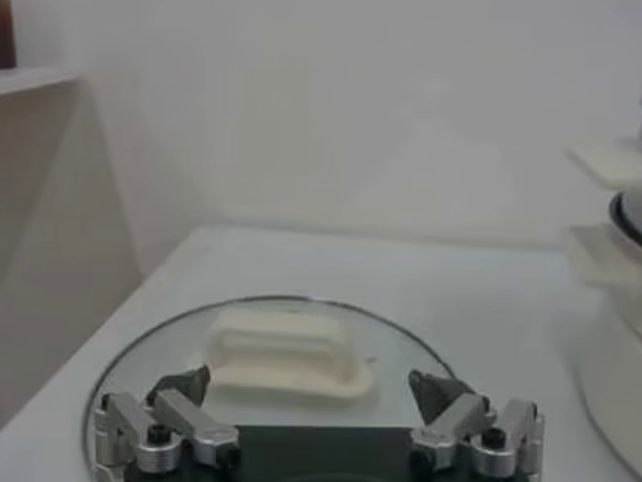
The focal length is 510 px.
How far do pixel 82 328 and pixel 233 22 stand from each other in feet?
1.80

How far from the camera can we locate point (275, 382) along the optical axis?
1.143 ft

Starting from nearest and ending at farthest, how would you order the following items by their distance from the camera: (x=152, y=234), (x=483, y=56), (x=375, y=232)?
(x=483, y=56) → (x=375, y=232) → (x=152, y=234)

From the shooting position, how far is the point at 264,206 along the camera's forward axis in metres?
0.70

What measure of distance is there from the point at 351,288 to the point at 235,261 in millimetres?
148

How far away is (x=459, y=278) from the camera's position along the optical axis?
0.58 m

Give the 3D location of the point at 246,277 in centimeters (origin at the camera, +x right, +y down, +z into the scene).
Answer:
(-8.6, 4.1, 57.6)

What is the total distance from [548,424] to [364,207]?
0.36 meters

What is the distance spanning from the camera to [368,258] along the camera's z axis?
618 millimetres

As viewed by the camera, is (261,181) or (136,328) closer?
(136,328)

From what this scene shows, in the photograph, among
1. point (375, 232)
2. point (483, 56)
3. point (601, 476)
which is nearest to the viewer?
point (601, 476)

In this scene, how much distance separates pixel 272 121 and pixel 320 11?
0.14m

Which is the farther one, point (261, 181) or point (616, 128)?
point (261, 181)

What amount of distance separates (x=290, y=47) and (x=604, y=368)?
473 mm

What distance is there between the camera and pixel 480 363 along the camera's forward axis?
17.42 inches

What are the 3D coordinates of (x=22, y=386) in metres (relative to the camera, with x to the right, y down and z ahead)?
(-0.558, 0.272, 0.905)

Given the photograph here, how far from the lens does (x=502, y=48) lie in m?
0.58

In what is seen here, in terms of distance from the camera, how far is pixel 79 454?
0.35 m

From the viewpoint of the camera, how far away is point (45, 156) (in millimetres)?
722

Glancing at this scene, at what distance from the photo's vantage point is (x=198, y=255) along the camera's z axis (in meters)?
0.62

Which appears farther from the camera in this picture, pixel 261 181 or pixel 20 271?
pixel 20 271

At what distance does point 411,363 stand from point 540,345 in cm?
12.6

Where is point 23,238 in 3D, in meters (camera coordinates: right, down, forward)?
(-0.475, -0.004, 0.781)
